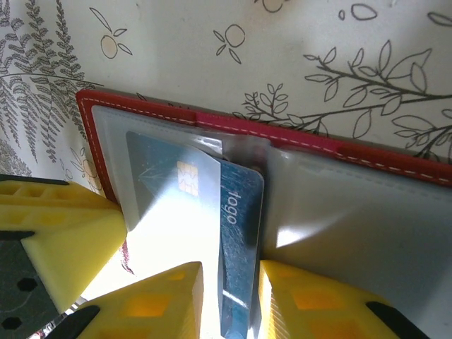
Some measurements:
### how far to the blue credit card at pixel (240, 212) from the fingertips
[cm]
2.3 cm

